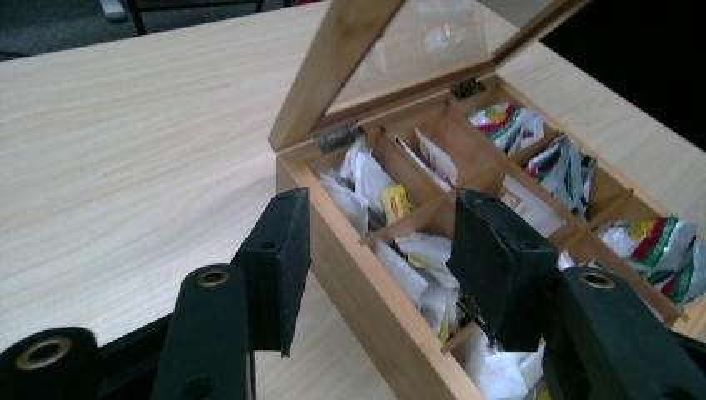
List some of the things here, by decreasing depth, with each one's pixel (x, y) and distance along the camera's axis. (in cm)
1. white tea bag: [523, 202], 25.8 cm
2. white tea bag: [370, 180], 23.8 cm
3. white tea bag: [347, 170], 23.6 cm
4. white tea bag: [565, 260], 23.5 cm
5. white tea bag: [352, 205], 22.2 cm
6. white tea bag: [433, 299], 21.0 cm
7. white tea bag: [410, 280], 19.8 cm

